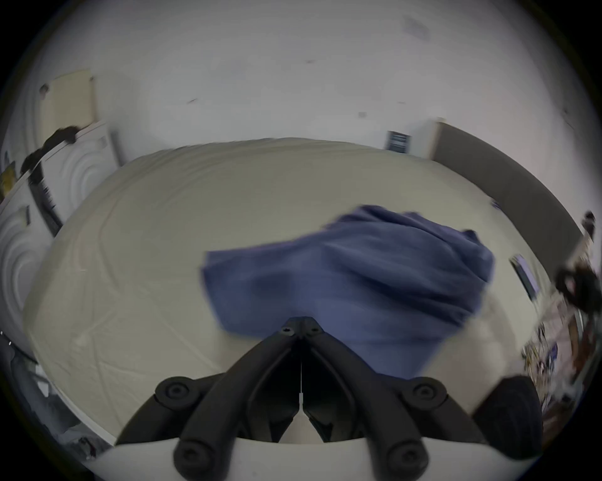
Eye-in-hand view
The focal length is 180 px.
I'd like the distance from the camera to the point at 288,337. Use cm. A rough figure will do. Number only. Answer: 9
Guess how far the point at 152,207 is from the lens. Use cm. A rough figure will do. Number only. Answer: 33
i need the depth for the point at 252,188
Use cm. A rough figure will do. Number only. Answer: 41
